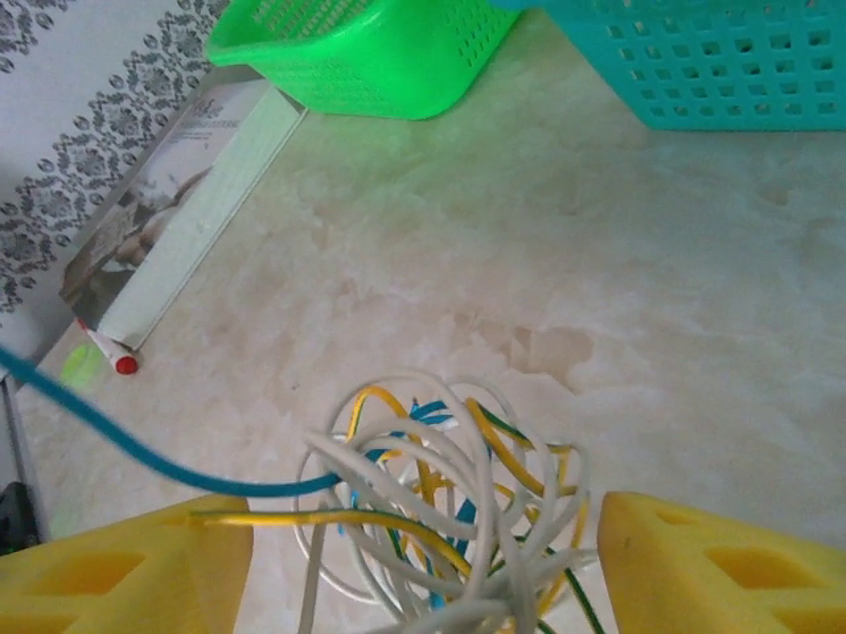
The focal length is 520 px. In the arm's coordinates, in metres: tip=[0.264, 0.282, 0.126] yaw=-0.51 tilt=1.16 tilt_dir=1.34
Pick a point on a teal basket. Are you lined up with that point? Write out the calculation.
Teal basket: at (694, 65)
Where the gripper would land, going straight down: (599, 595)
Offset right in the picture ≈ 0.084 m
Offset up in the picture ≈ 0.165 m
Picture right, in the arm's axes = (cos(yaw), sin(yaw)) = (cos(-0.51), sin(-0.51)) = (0.873, -0.488)
Picture up, in the arm's axes = (-sin(yaw), cos(yaw)) = (0.488, 0.873)
Move = offset right × picture right + offset up × picture up = 0.084 × (0.873, -0.488) + 0.165 × (0.488, 0.873) = (0.154, 0.103) m
Target = tip + move = (0.264, 0.282) + (0.154, 0.103) = (0.418, 0.385) m
Distance to move = √(0.154² + 0.103²) = 0.185 m
Lined up (within 0.02 m)? 0.185 ≥ 0.02, so no
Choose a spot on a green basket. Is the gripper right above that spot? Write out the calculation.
Green basket: at (374, 58)
Where the gripper would land, going straight down: (599, 595)
Offset right in the picture ≈ -0.054 m
Offset up in the picture ≈ 0.276 m
Picture right, in the arm's axes = (cos(yaw), sin(yaw)) = (cos(-0.51), sin(-0.51)) = (0.873, -0.488)
Picture up, in the arm's axes = (-sin(yaw), cos(yaw)) = (0.488, 0.873)
Move = offset right × picture right + offset up × picture up = -0.054 × (0.873, -0.488) + 0.276 × (0.488, 0.873) = (0.088, 0.267) m
Target = tip + move = (0.264, 0.282) + (0.088, 0.267) = (0.352, 0.549) m
Distance to move = √(0.088² + 0.267²) = 0.281 m
Lined up (within 0.02 m)? 0.281 ≥ 0.02, so no
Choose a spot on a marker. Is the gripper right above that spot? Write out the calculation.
Marker: at (122, 359)
Where the gripper would land, going straight down: (599, 595)
Offset right in the picture ≈ -0.342 m
Offset up in the picture ≈ 0.195 m
Picture right, in the arm's axes = (cos(yaw), sin(yaw)) = (cos(-0.51), sin(-0.51)) = (0.873, -0.488)
Picture up, in the arm's axes = (-sin(yaw), cos(yaw)) = (0.488, 0.873)
Move = offset right × picture right + offset up × picture up = -0.342 × (0.873, -0.488) + 0.195 × (0.488, 0.873) = (-0.203, 0.337) m
Target = tip + move = (0.264, 0.282) + (-0.203, 0.337) = (0.061, 0.619) m
Distance to move = √((-0.203)² + 0.337²) = 0.393 m
Lined up (within 0.02 m)? 0.393 ≥ 0.02, so no
